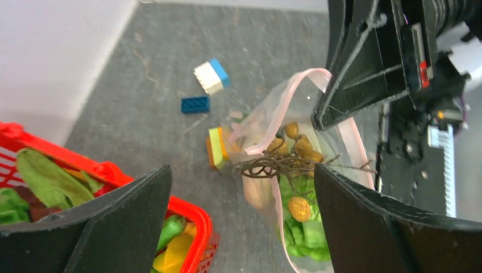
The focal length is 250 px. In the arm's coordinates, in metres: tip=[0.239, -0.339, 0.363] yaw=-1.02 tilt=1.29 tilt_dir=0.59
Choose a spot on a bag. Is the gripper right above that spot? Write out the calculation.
Bag: pixel (307, 232)
Where the gripper would land: (273, 218)
Gap right in the image ≈ 0.046 m
Gap up in the image ≈ -0.033 m
Image right, in the arm's axes = (cos(yaw), sin(yaw)) = (cos(-1.02), sin(-1.02)) = (0.523, -0.852)
Image up, in the arm's axes = (-sin(yaw), cos(yaw)) = (0.852, 0.523)
Move = gap right * image right + gap up * image up = 0.046 * (0.523, -0.852) + (-0.033) * (0.852, 0.523) = (-0.004, -0.056) m
Goal = tip + move = (0.239, -0.339) + (-0.004, -0.056) = (0.235, -0.395) m
Length of the move = sqrt((-0.004)^2 + (-0.056)^2) = 0.056 m
Lined up (within 0.02 m)? 0.056 >= 0.02, so no
